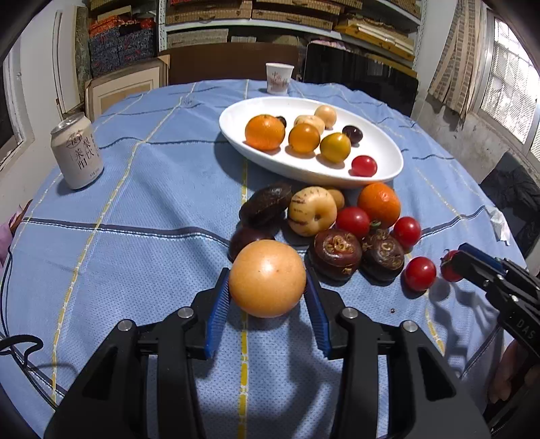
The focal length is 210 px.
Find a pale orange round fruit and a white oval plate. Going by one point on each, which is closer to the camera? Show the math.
Pale orange round fruit: pixel (265, 130), depth ≈ 21.3 cm
White oval plate: pixel (274, 105), depth ≈ 32.1 cm
Depths: 21.3 < 32.1
Answer: pale orange round fruit
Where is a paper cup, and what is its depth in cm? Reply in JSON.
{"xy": [278, 73], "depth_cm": 41.4}
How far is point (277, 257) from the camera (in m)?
0.103
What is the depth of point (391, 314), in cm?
12.6
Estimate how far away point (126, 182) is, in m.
0.200
